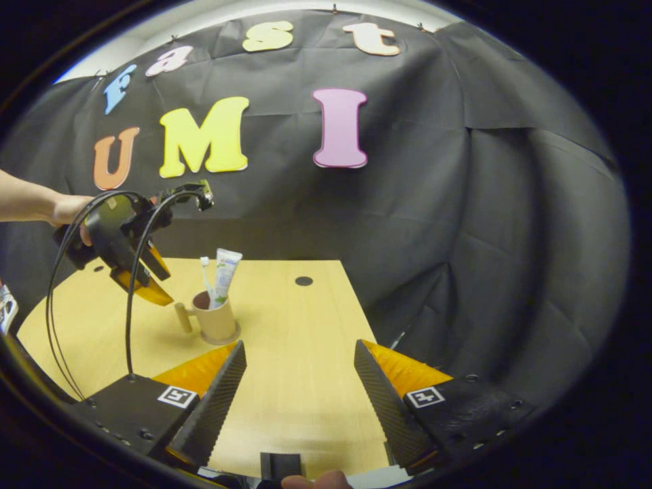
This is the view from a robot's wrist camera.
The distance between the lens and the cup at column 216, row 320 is 342 mm.
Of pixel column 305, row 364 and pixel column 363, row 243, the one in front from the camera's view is pixel column 305, row 364.
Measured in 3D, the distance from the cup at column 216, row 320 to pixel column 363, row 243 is 523 mm.
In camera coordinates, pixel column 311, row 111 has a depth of 540 mm.
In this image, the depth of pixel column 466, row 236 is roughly 633 mm.
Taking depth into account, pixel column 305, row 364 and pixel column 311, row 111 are 727 mm apart.
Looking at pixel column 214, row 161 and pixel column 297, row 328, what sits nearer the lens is pixel column 297, row 328.
